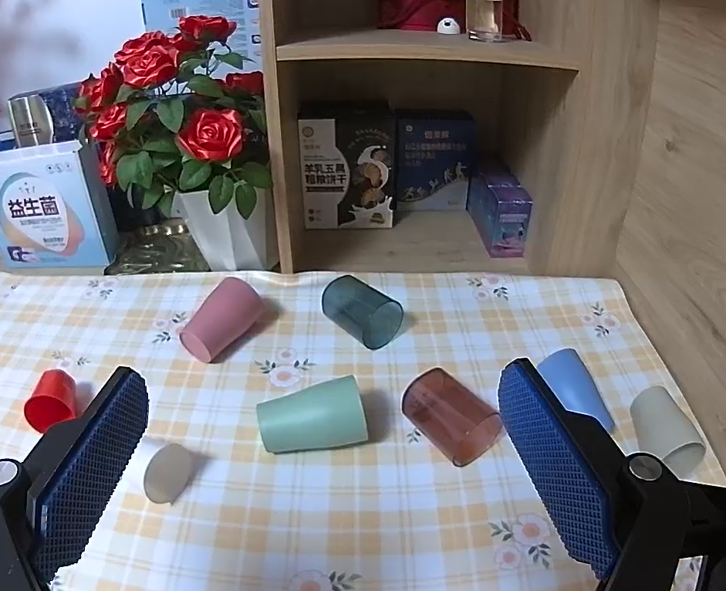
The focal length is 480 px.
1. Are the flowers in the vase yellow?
No, they are red.
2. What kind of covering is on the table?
The table has a white and yellow checked cloth with a floral print.
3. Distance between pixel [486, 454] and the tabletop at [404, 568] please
158mm
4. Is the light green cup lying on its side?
Yes, it is.
